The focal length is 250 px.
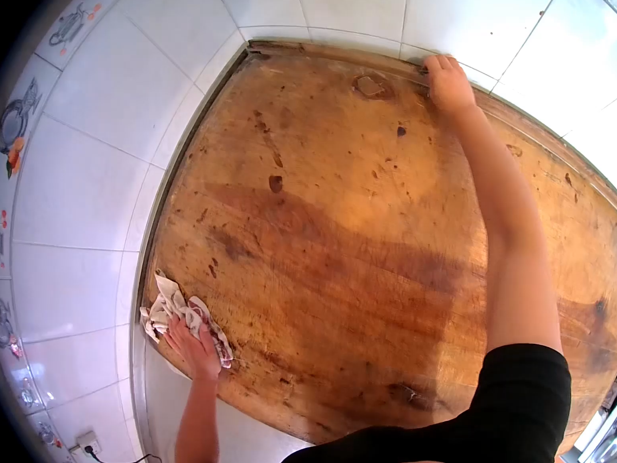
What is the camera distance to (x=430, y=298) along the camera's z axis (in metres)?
0.354

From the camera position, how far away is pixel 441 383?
333mm

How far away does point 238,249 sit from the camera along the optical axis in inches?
17.16

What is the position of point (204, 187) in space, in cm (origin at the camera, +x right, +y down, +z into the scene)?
(-21.6, -8.9, 46.6)

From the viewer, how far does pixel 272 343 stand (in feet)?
1.322

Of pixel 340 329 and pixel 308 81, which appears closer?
pixel 340 329

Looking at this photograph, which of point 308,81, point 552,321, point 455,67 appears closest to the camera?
point 552,321

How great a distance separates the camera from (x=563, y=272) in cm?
28.8

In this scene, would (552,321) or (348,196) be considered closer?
(552,321)

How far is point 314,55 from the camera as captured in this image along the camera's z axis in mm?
446

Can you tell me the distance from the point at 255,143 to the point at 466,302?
48.9 cm

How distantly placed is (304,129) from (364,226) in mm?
215

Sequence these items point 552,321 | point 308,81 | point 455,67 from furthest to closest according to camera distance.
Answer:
1. point 308,81
2. point 455,67
3. point 552,321

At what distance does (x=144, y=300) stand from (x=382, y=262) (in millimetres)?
540

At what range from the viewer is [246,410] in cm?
40.6

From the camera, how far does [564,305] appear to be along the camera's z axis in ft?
0.909

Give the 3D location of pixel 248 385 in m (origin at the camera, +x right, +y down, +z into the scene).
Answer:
(-0.131, 0.301, 0.406)

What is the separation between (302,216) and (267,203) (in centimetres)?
7.0

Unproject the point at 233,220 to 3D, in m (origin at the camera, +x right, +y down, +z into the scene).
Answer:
(-0.141, -0.021, 0.443)

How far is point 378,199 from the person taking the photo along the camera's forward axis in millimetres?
390

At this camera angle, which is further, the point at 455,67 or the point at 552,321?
the point at 455,67

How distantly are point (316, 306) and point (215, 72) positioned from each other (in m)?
0.576

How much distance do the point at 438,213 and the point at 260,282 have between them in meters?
0.326
